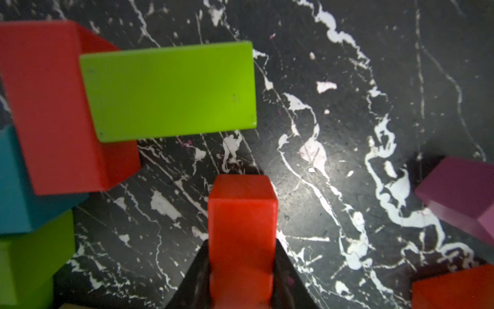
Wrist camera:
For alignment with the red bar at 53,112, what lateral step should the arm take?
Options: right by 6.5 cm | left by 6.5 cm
left by 6.5 cm

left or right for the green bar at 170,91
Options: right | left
left

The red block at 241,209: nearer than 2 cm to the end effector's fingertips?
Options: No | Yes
No

